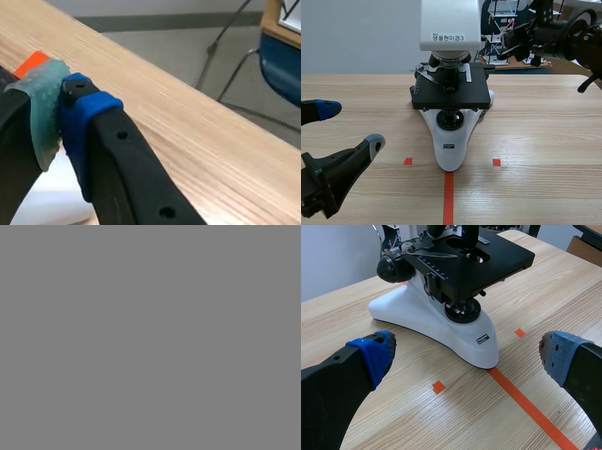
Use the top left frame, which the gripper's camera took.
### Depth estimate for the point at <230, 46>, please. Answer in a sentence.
The point at <230, 46> has a depth from the camera of 1.580 m.

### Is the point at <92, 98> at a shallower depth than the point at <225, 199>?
yes

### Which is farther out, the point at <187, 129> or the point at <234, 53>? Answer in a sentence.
When the point at <187, 129> and the point at <234, 53> are compared by camera distance, the farther is the point at <234, 53>.

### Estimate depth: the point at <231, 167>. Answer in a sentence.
The point at <231, 167> sits 0.395 m from the camera.

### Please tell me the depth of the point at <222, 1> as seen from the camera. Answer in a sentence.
Seen from the camera, the point at <222, 1> lies at a depth of 1.461 m.

